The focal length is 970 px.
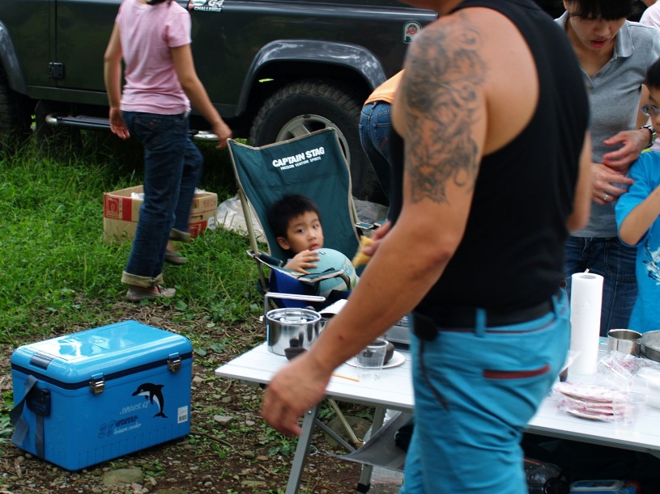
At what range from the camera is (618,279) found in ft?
11.6

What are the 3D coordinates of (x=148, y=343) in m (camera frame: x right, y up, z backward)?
(-0.71, -0.38, -3.78)

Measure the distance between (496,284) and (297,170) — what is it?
322cm

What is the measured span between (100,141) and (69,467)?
467cm

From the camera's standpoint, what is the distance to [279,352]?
296 cm

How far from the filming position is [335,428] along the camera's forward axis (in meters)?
4.12

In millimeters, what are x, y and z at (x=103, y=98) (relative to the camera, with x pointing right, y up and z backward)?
(-1659, 1090, -7020)

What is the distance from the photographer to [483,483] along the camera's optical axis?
186 centimetres

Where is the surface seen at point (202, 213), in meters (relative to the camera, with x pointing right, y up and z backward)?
(-0.83, 0.22, -6.32)

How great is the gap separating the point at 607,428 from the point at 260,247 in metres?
3.30

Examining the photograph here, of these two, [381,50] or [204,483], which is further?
[381,50]

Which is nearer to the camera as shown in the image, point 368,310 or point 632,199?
point 368,310

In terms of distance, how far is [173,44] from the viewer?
494 centimetres

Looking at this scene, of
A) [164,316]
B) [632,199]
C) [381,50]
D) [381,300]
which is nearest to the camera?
[381,300]

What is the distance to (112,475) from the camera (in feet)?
11.9

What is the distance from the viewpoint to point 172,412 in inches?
152

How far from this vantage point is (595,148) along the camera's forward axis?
348cm

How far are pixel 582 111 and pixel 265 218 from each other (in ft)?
9.72

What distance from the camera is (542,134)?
1.77 meters

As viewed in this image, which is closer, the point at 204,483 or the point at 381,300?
the point at 381,300

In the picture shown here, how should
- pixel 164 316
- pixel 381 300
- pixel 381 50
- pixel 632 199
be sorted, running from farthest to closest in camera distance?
pixel 381 50, pixel 164 316, pixel 632 199, pixel 381 300

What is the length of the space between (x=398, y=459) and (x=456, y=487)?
104 centimetres

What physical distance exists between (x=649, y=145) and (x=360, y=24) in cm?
309
